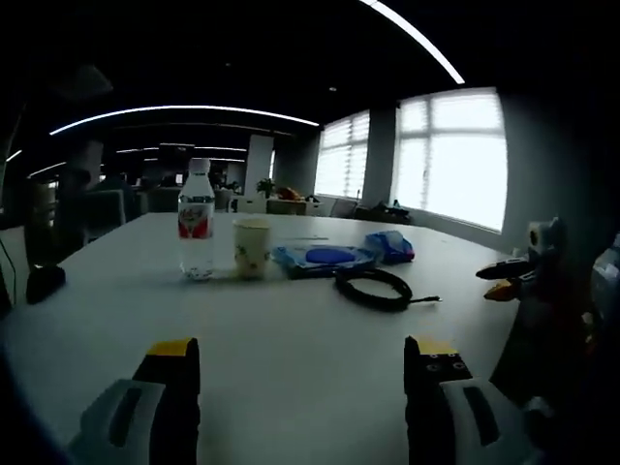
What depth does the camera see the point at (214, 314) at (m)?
Roughly 0.210 metres.
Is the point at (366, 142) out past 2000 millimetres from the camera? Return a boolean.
True
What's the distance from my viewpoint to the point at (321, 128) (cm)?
Approximately 503.1 centimetres.
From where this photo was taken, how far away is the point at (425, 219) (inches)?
It's roughly 90.3 inches from the lens.
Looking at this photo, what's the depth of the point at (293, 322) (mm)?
It's roughly 221 millimetres from the lens.
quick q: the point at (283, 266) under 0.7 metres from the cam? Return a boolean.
True
